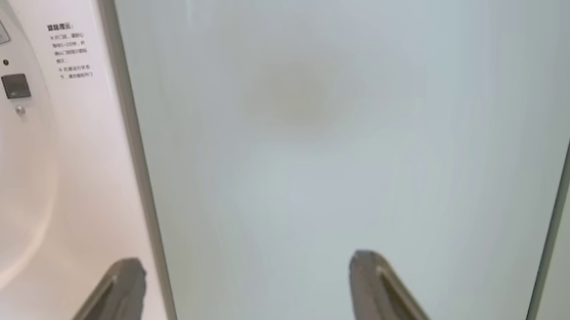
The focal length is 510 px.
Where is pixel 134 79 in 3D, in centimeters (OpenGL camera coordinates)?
(-13.5, 7.2, -45.3)

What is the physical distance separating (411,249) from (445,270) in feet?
0.164

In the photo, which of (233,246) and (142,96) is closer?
(142,96)

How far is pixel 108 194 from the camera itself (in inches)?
19.52

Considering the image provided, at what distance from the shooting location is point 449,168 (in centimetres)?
51.2

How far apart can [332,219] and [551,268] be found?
0.259 m

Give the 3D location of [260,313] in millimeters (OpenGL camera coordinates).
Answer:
(-28, -178, -572)

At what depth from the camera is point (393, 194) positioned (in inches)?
20.44

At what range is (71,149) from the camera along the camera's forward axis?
1.558 feet

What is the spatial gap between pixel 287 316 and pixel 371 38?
12.63 inches

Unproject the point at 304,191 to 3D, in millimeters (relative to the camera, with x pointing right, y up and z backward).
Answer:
(20, -33, -511)

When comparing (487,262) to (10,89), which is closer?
(10,89)

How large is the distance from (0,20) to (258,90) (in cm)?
23.7

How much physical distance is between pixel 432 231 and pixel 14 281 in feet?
1.511

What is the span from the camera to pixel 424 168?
0.510 m

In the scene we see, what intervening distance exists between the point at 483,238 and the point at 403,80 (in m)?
0.204

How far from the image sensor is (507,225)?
0.543 m

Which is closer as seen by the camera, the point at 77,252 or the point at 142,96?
the point at 142,96

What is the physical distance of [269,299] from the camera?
1.853 ft

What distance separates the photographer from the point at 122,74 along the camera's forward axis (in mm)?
458

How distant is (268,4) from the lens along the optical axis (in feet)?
1.430
